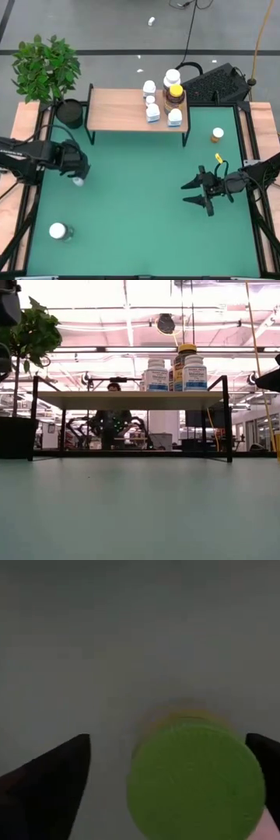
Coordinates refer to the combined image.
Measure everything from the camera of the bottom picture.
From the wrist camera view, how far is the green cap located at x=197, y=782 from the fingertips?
around 3.5 cm
